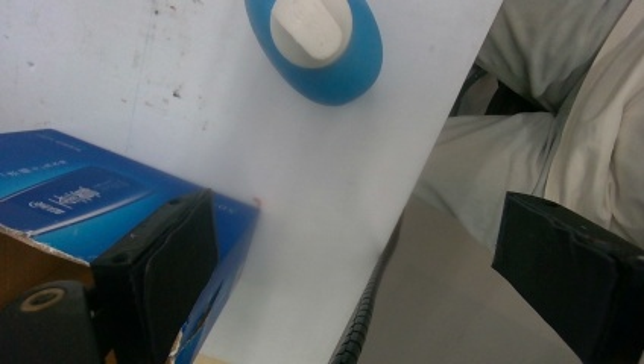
**Question:** depth from camera for the surface at (606, 155)
Report lengths in centimetres. Leave out the unit.
**Answer:** 36.6

**Question:** Let me know the depth of the surface at (429, 293). Report lengths in centimetres. Leave out the unit.
**Answer:** 107.4

**Question:** How much extra depth does the surface at (596, 123) have over the surface at (110, 185), in centimetres? Leave out the unit.
**Answer:** 7.8

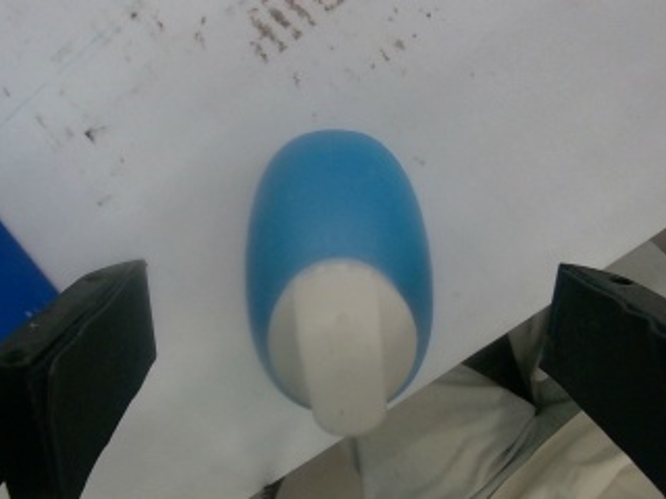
**Question:** depth from camera for the surface at (361, 142)
Report lengths in centimetres. Leave out the unit.
**Answer:** 26.5

**Question:** Let me know the depth of the surface at (348, 290). Report lengths in centimetres. Leave out the unit.
**Answer:** 9.6

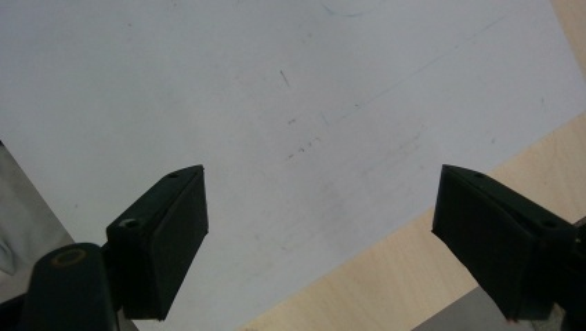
**Question:** depth from camera for the surface at (546, 112)
Report lengths in centimetres. Leave out the unit.
**Answer:** 29.8

**Question:** Let me know the depth of the surface at (195, 106). Report lengths in centimetres. Leave out the unit.
**Answer:** 26.3

